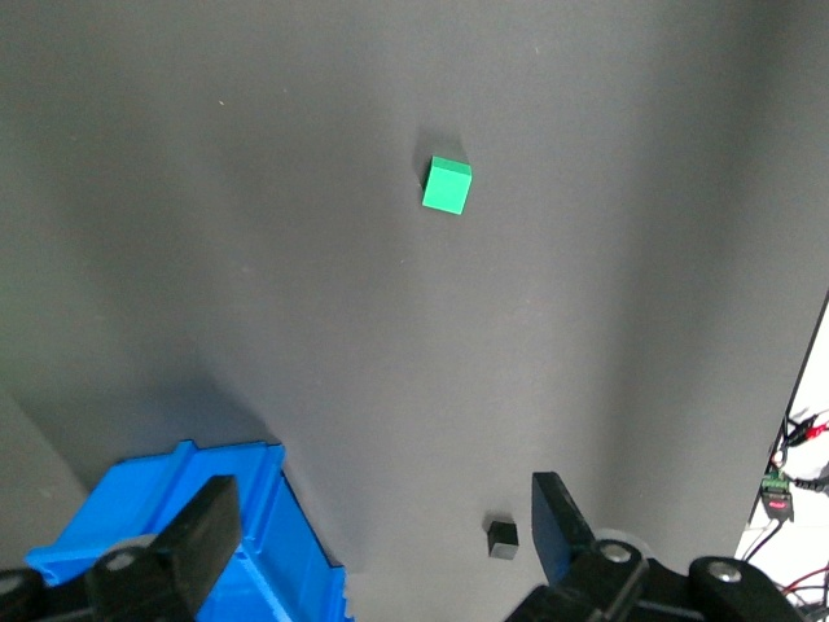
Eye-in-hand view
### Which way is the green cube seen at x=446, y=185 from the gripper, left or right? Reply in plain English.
Relative to the end effector, the green cube seen at x=446, y=185 falls on the right.

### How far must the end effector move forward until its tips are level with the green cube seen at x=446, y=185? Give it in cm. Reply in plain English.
The fingertips would come level with the green cube seen at x=446, y=185 after a forward move of 27.7 cm.

